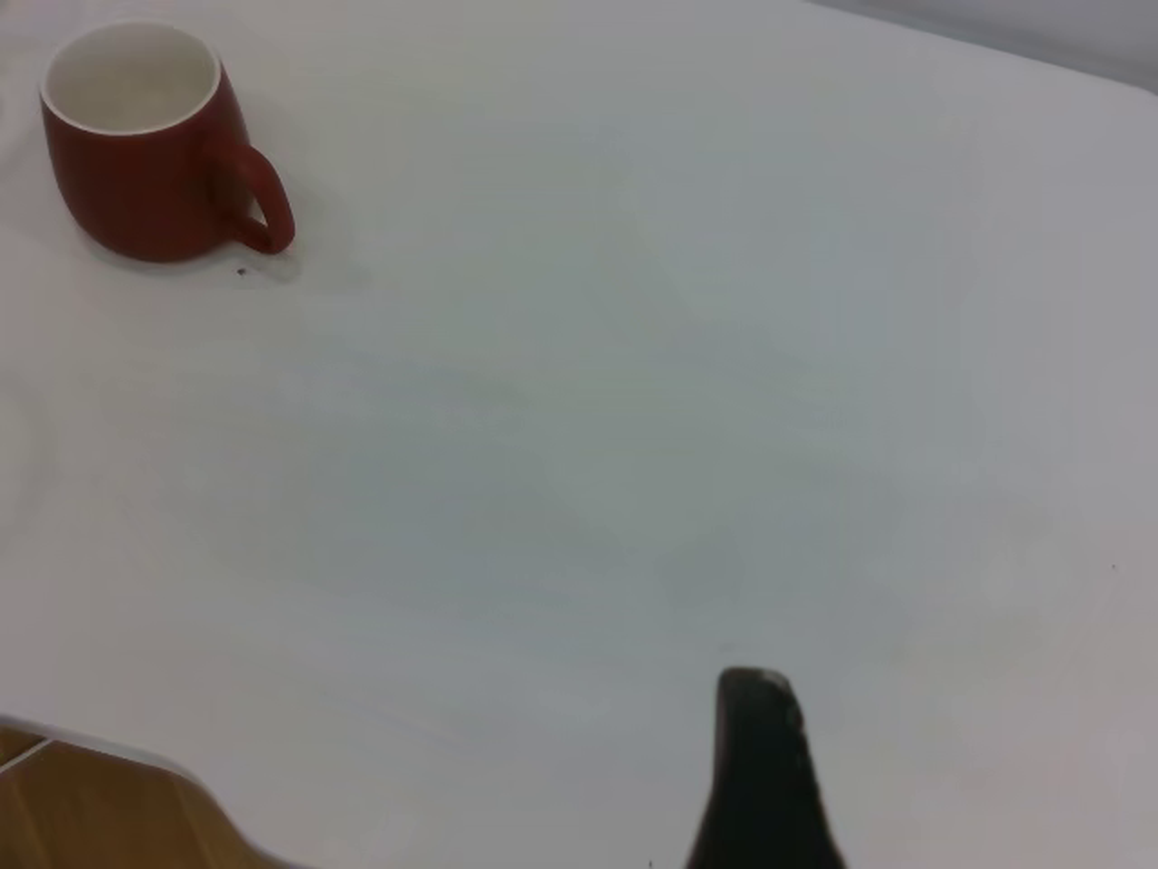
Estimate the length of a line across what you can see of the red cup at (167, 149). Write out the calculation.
True size ≈ 9.4 cm
Edges: (66, 200), (241, 113)
Size in pixels = √((241 − 66)² + (200 − 113)²) = 195 px
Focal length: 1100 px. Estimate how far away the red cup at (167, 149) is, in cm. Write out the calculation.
Distance from the camera = focal length × true size / size in pixels = 1100 × 9.4 / 195 = 53.0 cm
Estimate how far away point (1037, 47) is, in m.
0.713
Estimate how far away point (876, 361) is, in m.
0.577
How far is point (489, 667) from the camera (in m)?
0.475
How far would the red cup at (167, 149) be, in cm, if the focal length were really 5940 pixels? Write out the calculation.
Distance from the camera = focal length × true size / size in pixels = 5940 × 9.4 / 195 = 286.3 cm
